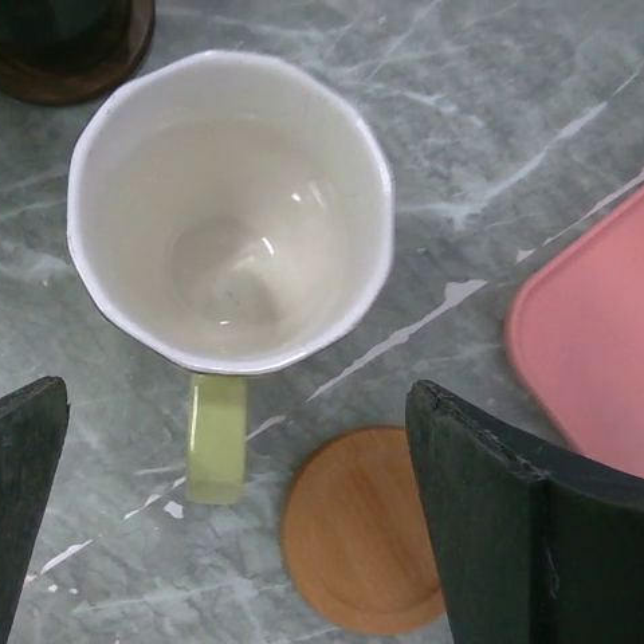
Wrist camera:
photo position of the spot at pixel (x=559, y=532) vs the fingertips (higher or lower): Lower.
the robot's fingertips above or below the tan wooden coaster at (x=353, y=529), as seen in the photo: Above.
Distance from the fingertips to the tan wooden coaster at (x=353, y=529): 136 millimeters.
